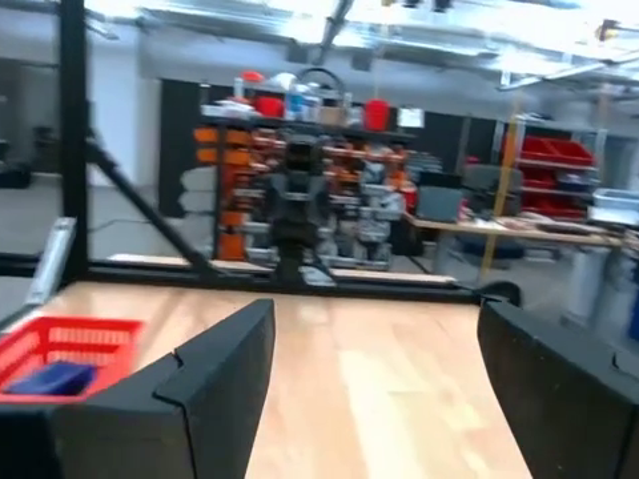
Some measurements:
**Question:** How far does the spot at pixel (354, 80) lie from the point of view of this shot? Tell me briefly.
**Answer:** From where the picture was taken, the spot at pixel (354, 80) is about 468.9 cm away.

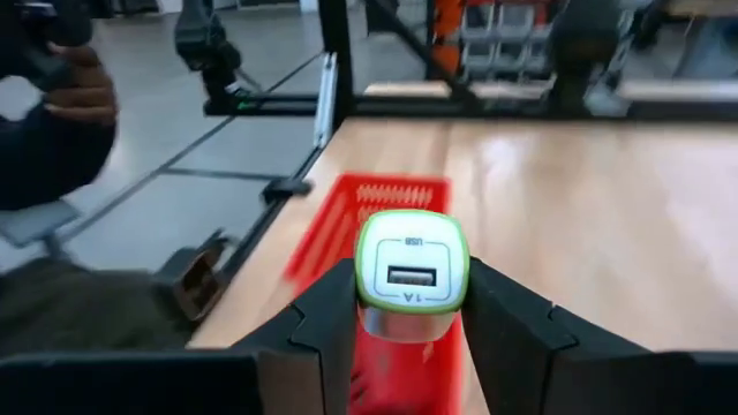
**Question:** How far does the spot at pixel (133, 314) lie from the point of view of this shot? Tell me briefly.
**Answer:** From where the picture was taken, the spot at pixel (133, 314) is about 52.7 cm away.

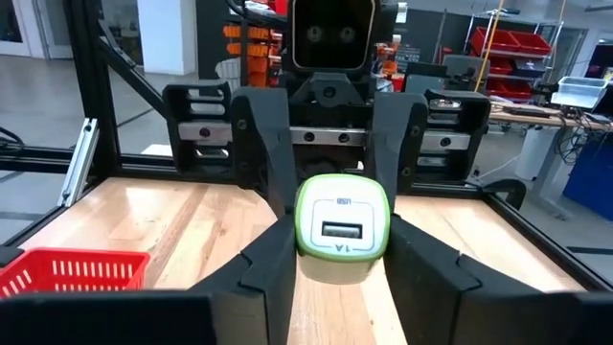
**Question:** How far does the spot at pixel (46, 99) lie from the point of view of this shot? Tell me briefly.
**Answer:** From where the picture was taken, the spot at pixel (46, 99) is about 349.0 cm away.

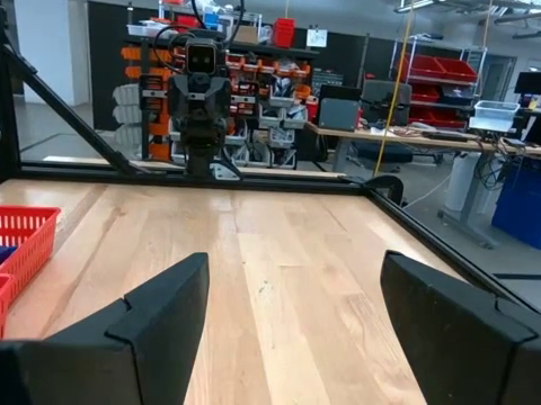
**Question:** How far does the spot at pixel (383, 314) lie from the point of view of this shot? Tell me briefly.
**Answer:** From where the picture was taken, the spot at pixel (383, 314) is about 40.6 cm away.

